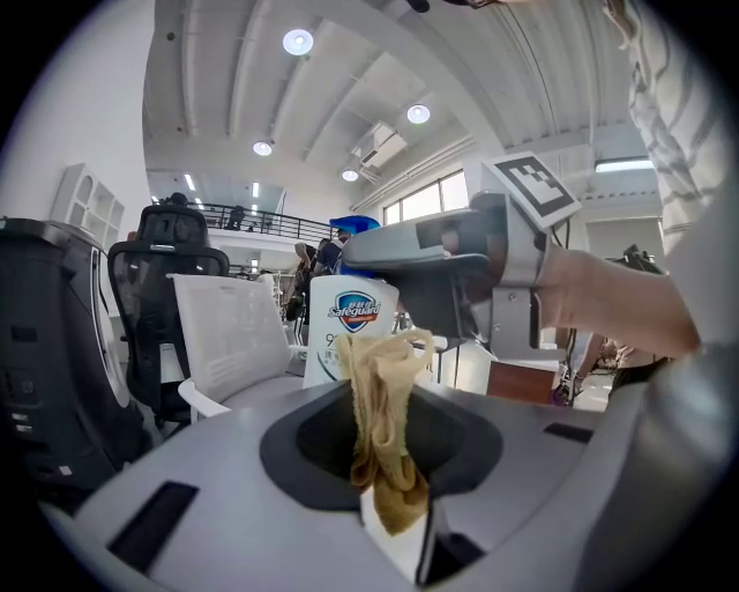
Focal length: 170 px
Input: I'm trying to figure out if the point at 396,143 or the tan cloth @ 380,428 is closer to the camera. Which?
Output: Pretty sure it's the tan cloth @ 380,428.
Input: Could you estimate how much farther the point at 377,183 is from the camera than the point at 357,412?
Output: Depth difference is 5323 mm.
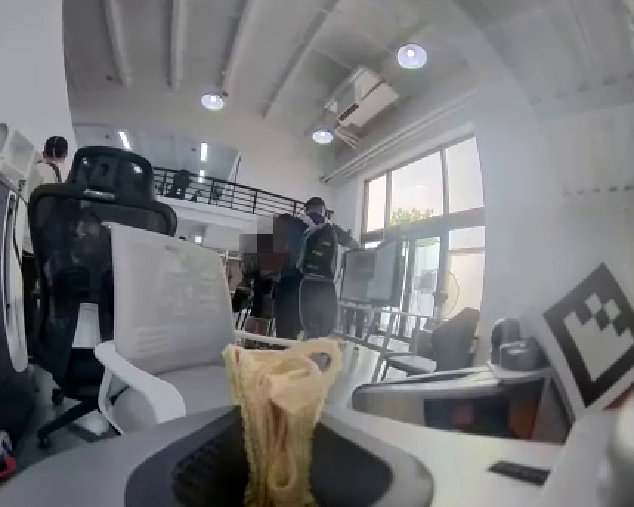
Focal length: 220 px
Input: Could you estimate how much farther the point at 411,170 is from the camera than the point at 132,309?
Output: Depth difference is 4968 mm.
